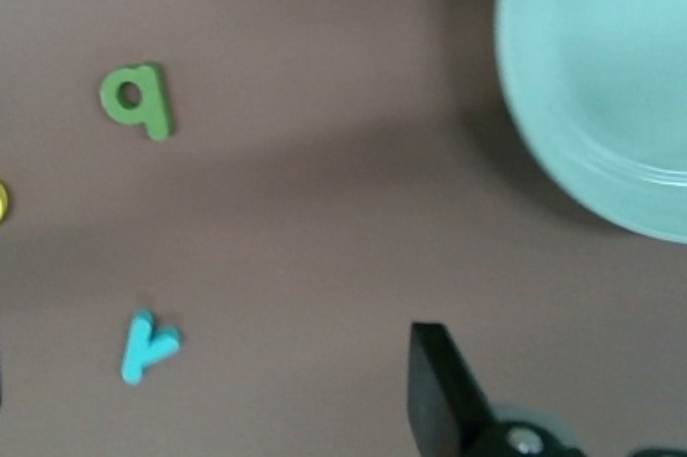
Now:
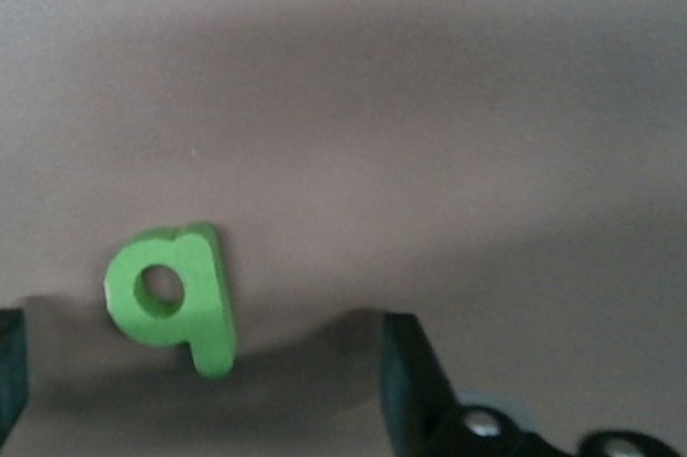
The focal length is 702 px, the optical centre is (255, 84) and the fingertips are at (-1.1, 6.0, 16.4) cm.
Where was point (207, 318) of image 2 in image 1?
[154, 110]
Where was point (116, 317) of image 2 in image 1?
[106, 109]
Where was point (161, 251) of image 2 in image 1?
[129, 75]
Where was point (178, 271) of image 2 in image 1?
[139, 85]
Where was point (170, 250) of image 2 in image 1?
[134, 74]
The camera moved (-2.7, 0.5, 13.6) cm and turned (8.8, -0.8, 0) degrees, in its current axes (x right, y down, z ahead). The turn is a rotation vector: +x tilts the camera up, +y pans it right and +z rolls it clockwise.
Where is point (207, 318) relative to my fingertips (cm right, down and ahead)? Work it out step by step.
Match in image 1: (154, 110)
Lens distortion: small
With the camera's turn undone = (154, 110) rotated by (-8.8, 0.8, 0) degrees = (162, 219)
Disparity in y = 219 - 318 = -99 px
Pixels from centre = 219 - 84 = 135 px
Depth = (focal length * move down - pixels from centre * move ahead) / disparity = (702 * 0.5 - 135 * 13.6) / (-99) = (351 - 1836) / (-99) = -1485 / (-99) = 15.0 cm
Right of the camera = (x - centre x) * depth / focal length = (207 - 255) * 15.0 / 702 = -1.0 cm
Down from the camera = (y - centre y) * depth / focal length = (318 - 84) * 15.0 / 702 = 5.0 cm
Offset = (right, down, depth) - fingertips = (-1.0, 5.0, 15.0) - (-1.1, 6.0, 16.4) = (0.1, -1.0, -1.4) cm
Would closing now pinch that exact spot? maybe
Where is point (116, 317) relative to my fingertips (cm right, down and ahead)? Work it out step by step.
Match in image 1: (106, 109)
Lens distortion: small
With the camera's turn undone = (106, 109) rotated by (-8.8, 0.8, 0) degrees = (114, 218)
Disparity in y = 218 - 317 = -99 px
Pixels from centre = 218 - 84 = 134 px
Depth = (focal length * move down - pixels from centre * move ahead) / disparity = (702 * 0.5 - 134 * 13.6) / (-99) = (351 - 1822.4) / (-99) = -1471.4 / (-99) = 14.9 cm
Right of the camera = (x - centre x) * depth / focal length = (116 - 255) * 14.9 / 702 = -3.0 cm
Down from the camera = (y - centre y) * depth / focal length = (317 - 84) * 14.9 / 702 = 4.9 cm
Offset = (right, down, depth) - fingertips = (-3.0, 4.9, 14.9) - (-1.1, 6.0, 16.4) = (-1.9, -1.1, -1.5) cm
Would closing now pinch that exact spot? maybe
